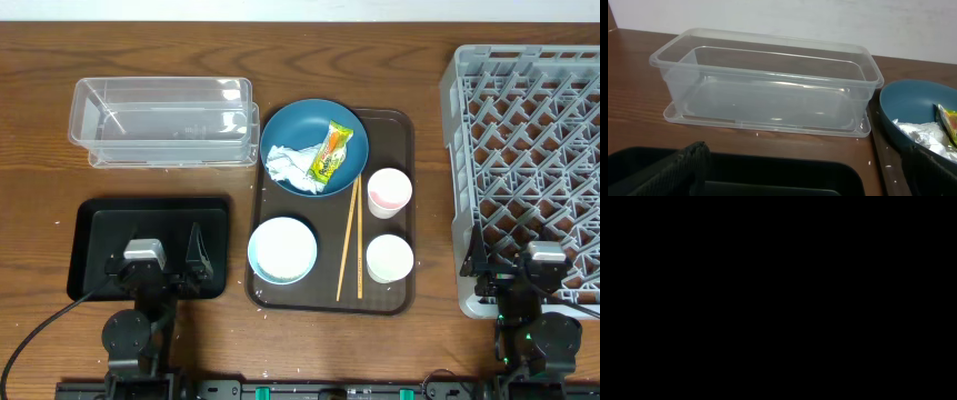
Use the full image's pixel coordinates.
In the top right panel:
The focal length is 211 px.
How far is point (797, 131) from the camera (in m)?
0.329
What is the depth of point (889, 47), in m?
0.611
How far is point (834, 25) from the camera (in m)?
0.583
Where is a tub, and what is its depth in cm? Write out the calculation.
Location: (766, 83)
Edges: (661, 73), (873, 92)
Apparent size = √((873 - 661)² + (92 - 73)²) = 213 px
True size ≈ 30.1 cm
Depth = focal length · true size / apparent size = 211 · 30.1 / 213 = 29.8 cm
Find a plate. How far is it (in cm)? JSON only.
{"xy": [914, 102], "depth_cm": 41.0}
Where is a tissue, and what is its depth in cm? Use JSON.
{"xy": [921, 133], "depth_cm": 30.5}
